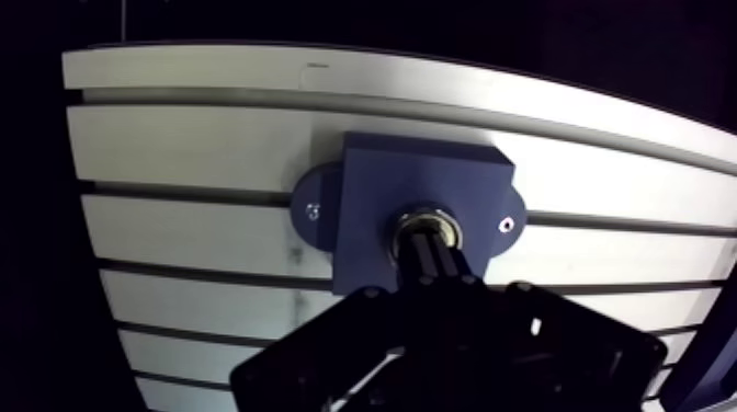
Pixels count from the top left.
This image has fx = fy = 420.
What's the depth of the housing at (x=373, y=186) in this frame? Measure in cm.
Somewhere near 17.6 centimetres.

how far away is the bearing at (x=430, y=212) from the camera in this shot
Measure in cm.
Maybe 17.7 centimetres.

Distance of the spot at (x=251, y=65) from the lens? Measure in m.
The depth is 0.174 metres.

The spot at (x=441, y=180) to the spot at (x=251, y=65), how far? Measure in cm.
approx 9.6 centimetres

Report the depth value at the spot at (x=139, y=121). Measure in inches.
7.2 inches or so.

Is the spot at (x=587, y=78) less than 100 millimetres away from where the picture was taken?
No

